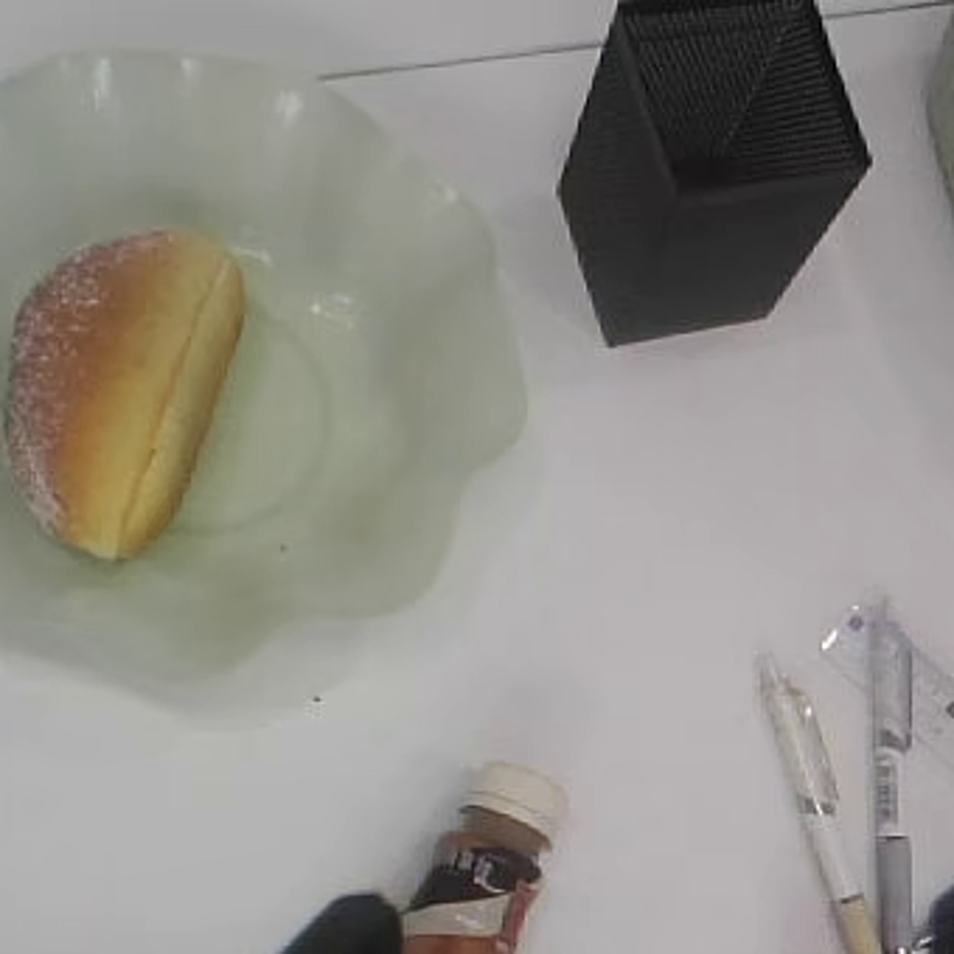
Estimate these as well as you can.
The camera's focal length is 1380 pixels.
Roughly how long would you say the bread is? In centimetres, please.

Around 10.6 centimeters

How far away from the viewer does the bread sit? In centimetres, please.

Around 43.4 centimeters

